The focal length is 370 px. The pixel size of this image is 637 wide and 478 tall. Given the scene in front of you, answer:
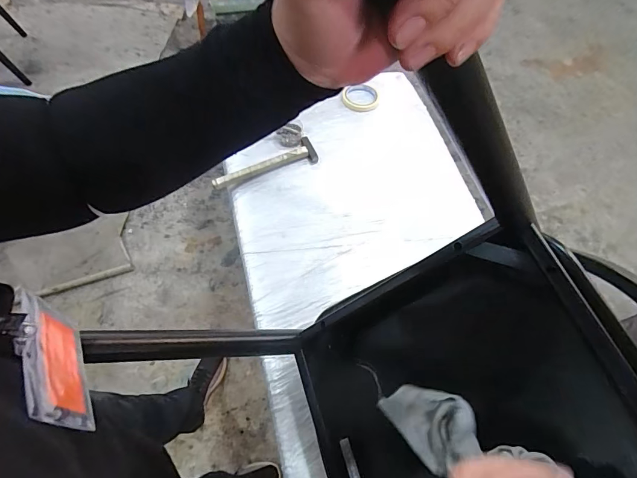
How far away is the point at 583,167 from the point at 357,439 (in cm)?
180.4

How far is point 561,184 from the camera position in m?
1.693

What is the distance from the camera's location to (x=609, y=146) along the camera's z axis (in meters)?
1.739

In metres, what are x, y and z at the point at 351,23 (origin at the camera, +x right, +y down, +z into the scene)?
(0.014, -0.092, 0.159)

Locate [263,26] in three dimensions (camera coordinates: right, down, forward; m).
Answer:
(-0.029, -0.113, 0.201)

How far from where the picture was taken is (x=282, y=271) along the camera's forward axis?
733 millimetres

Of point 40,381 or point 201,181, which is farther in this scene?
point 201,181

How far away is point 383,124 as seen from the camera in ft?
2.976

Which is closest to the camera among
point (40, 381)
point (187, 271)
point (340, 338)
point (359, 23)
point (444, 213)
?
point (359, 23)

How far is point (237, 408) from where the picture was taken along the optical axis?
4.112 ft

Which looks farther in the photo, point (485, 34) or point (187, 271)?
point (187, 271)

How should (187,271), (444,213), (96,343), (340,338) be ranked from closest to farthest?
(96,343)
(340,338)
(444,213)
(187,271)

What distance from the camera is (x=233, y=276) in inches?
57.28

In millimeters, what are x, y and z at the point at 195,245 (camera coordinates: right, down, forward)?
(-491, 26, 1523)

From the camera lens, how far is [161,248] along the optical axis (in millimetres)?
1527

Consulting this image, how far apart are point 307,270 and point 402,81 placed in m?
0.636

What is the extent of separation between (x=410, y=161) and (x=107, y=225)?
1.284 m

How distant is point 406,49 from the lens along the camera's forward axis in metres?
0.157

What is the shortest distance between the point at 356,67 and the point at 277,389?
574 mm

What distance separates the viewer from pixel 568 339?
1.305 ft

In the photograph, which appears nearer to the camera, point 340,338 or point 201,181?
point 340,338

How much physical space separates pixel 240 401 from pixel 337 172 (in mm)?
866

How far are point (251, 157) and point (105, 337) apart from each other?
0.542m
